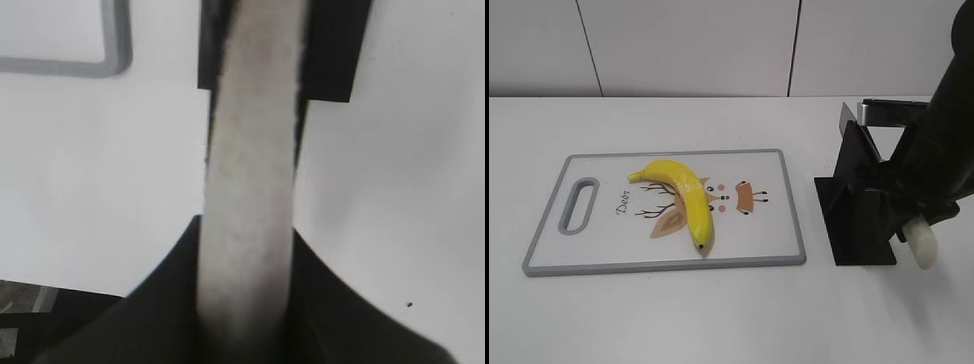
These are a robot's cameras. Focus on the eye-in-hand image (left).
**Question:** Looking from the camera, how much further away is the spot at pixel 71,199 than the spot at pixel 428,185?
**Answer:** 1.3 inches

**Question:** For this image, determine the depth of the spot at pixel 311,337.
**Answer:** 2.4 inches

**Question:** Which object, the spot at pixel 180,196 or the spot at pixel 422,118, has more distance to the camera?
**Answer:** the spot at pixel 180,196

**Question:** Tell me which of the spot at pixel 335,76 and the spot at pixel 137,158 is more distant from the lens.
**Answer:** the spot at pixel 137,158

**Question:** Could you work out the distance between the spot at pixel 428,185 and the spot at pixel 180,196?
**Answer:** 5.5 inches

